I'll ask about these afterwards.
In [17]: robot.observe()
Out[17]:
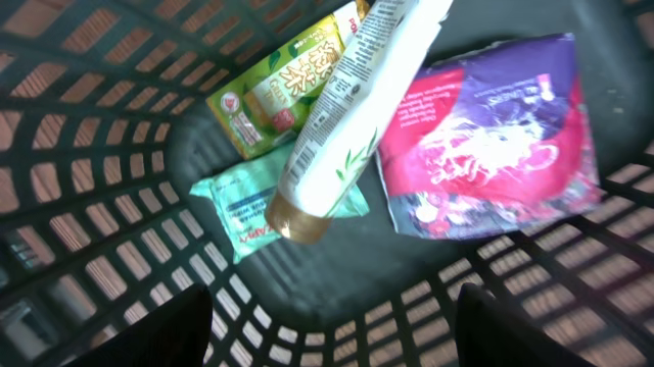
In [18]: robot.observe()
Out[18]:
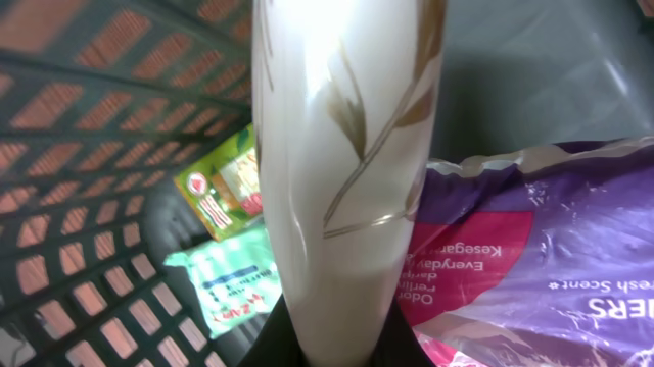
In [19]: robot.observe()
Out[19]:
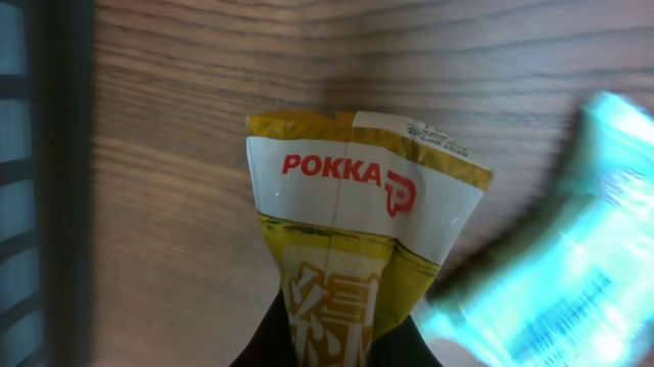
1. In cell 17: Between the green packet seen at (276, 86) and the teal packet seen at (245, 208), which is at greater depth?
The farther one is the teal packet.
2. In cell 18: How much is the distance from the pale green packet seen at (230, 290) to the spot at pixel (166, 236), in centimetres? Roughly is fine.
Estimated: 8 cm.
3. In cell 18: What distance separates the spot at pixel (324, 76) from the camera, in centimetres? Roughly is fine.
Around 5 cm.
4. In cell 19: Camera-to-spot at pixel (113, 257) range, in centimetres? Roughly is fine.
That's 21 cm.
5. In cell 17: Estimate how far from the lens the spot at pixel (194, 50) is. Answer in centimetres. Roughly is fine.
Approximately 21 cm.
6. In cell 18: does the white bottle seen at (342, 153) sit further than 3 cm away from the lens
Yes
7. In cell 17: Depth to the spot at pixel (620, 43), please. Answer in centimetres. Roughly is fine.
Maybe 24 cm.
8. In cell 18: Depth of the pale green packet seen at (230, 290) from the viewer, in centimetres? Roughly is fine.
25 cm or so.
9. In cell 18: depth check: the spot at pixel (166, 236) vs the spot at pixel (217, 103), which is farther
The spot at pixel (166, 236) is farther.
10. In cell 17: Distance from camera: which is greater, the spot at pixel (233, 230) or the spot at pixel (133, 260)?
I think the spot at pixel (233, 230).
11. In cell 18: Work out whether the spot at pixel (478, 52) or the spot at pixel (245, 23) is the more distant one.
I'd go with the spot at pixel (478, 52).
